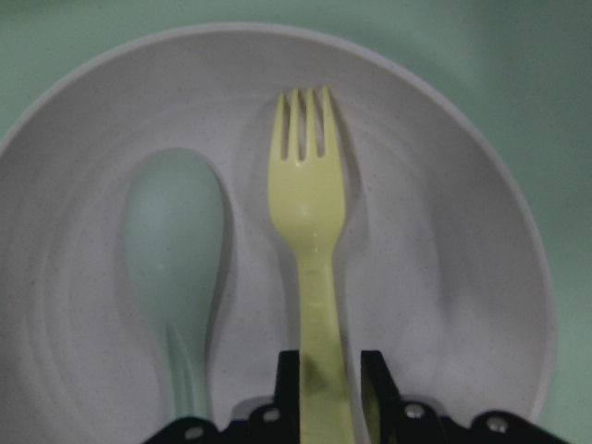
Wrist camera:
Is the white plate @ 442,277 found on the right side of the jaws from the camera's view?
Yes.
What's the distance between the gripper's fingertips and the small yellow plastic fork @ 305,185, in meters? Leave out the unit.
0.07
